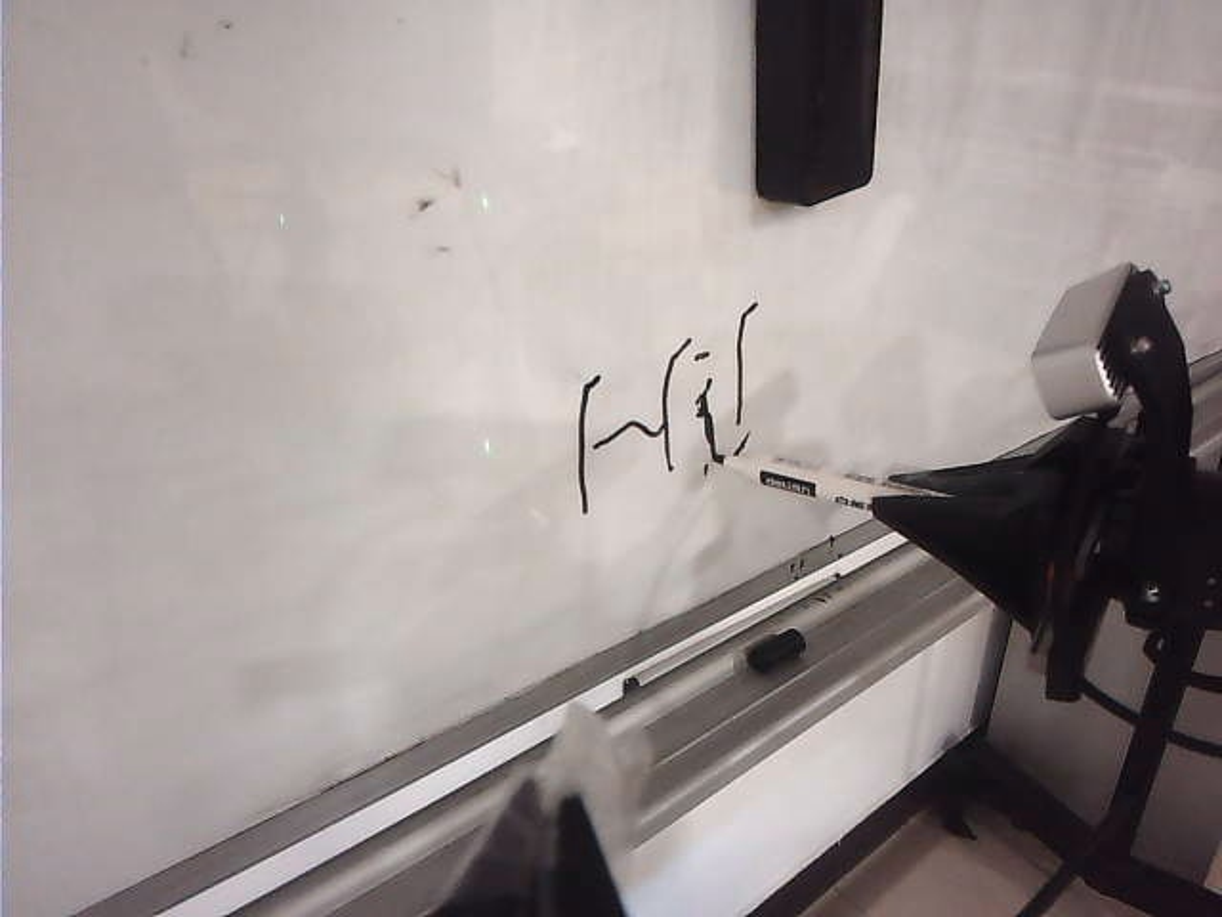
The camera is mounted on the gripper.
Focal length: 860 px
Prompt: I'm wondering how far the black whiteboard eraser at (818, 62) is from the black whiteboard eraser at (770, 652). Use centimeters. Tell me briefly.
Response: roughly 30 centimeters

